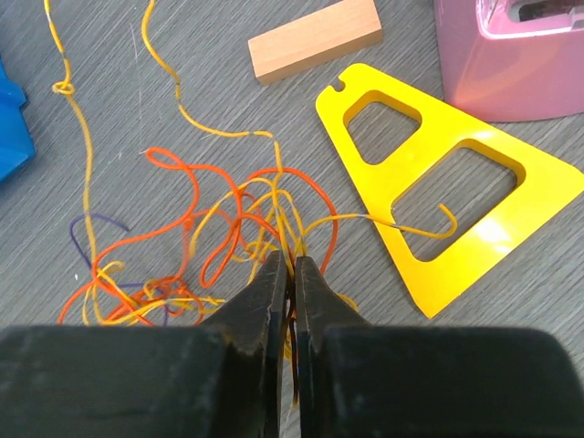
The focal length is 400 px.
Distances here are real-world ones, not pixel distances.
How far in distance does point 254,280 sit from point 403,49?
0.559 feet

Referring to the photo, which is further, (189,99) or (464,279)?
(189,99)

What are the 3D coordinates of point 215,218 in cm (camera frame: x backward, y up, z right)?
(-24.1, 0.0, -4.6)

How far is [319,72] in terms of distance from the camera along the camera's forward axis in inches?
9.16

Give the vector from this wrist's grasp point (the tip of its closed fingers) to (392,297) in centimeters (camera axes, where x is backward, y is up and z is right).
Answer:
(-5.7, -2.4, 5.3)

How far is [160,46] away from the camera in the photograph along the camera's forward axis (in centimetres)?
26.8

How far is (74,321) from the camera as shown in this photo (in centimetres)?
26.2

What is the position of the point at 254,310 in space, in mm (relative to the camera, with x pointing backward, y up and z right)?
(-91, -21, -9)

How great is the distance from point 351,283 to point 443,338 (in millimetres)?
182

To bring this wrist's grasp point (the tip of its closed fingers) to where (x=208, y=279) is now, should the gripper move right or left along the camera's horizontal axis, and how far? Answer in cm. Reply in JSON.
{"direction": "left", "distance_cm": 4.9}

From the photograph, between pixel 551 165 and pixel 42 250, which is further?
pixel 42 250

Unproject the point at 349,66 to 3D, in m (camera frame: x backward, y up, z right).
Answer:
(-0.228, 0.089, 0.033)

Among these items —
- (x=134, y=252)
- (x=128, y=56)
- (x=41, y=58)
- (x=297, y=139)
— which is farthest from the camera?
(x=41, y=58)

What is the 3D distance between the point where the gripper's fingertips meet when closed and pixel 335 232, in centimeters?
7.2

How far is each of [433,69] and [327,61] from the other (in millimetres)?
61

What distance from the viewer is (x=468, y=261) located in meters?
0.183

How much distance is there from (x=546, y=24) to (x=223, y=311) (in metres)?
0.148

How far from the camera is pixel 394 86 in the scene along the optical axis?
20.3cm

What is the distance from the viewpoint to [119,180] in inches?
10.43

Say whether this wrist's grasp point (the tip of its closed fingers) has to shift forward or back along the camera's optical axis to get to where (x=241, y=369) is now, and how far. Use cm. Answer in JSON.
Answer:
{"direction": "back", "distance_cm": 10.5}

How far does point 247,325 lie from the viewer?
82 mm

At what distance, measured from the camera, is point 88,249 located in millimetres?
266

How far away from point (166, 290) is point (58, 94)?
171 mm

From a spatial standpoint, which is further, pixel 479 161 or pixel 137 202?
pixel 137 202

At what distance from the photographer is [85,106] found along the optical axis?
0.281m

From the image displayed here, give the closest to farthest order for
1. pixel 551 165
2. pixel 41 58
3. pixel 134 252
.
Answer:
pixel 551 165 → pixel 134 252 → pixel 41 58

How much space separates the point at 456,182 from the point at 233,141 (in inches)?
5.18
